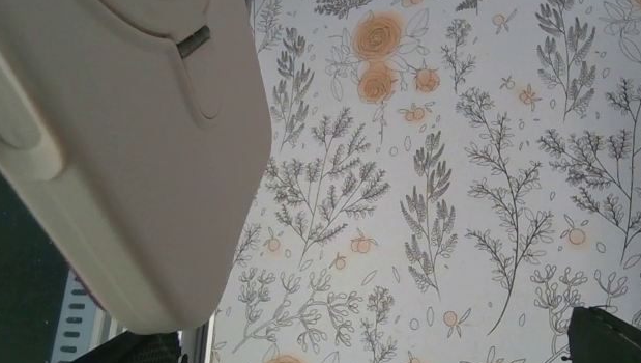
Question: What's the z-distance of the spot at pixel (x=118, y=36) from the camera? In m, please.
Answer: 0.068m

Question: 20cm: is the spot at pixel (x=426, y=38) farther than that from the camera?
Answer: yes

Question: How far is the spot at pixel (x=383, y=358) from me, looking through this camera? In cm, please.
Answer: 27.7cm

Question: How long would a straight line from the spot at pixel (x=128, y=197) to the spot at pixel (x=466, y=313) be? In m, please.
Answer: 0.240m

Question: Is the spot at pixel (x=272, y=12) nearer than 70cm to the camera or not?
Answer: yes

